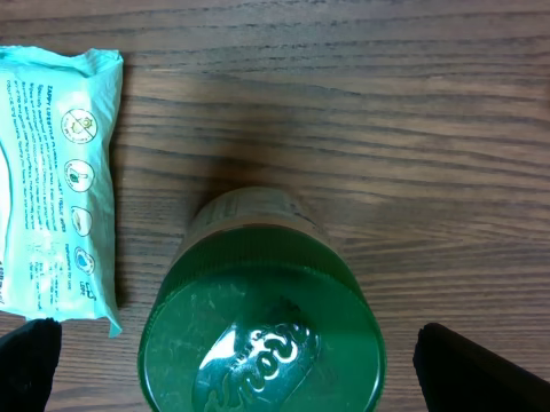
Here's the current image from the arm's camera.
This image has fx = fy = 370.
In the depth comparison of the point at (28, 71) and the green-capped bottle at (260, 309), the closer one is the green-capped bottle at (260, 309).
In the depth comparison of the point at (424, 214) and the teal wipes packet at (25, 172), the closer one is the teal wipes packet at (25, 172).
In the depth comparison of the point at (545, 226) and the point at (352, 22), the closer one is the point at (352, 22).
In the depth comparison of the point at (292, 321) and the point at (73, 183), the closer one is the point at (292, 321).
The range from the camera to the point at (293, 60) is 15.7 cm.
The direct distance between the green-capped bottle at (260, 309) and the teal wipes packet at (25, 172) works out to 11.6 cm.
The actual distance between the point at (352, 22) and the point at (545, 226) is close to 13.0 cm.
